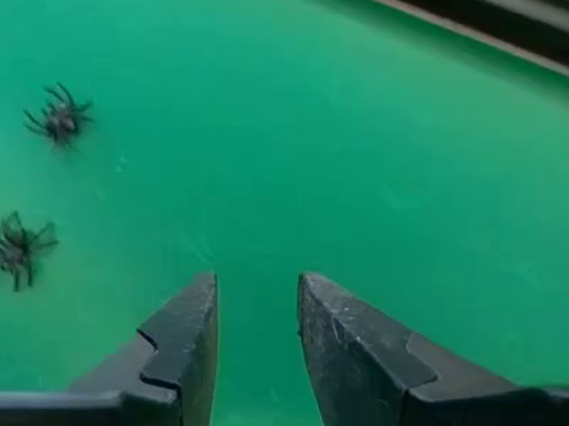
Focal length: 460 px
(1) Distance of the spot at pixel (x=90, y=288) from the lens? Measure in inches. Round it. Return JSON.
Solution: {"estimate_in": 7}
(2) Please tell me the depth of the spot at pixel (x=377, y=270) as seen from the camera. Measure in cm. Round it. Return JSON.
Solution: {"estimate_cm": 18}
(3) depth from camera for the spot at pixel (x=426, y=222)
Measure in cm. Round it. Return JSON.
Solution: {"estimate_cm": 19}
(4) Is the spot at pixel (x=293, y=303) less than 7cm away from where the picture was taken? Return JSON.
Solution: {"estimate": false}
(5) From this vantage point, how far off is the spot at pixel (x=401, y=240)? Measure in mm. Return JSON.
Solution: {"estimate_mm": 186}
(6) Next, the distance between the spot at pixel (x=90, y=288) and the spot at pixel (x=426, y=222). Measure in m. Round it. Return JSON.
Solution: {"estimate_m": 0.14}
